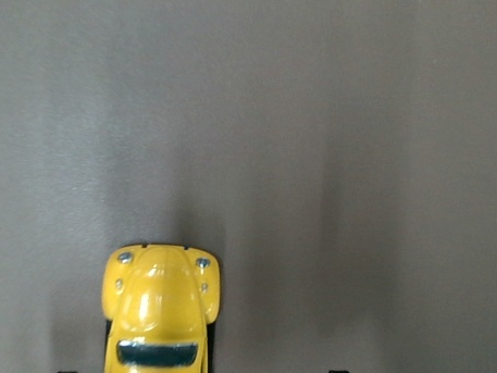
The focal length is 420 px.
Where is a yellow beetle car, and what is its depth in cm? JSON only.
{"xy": [160, 289], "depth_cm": 16.1}
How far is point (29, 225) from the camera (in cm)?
18.1
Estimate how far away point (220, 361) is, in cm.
19.3
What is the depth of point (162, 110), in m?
0.18
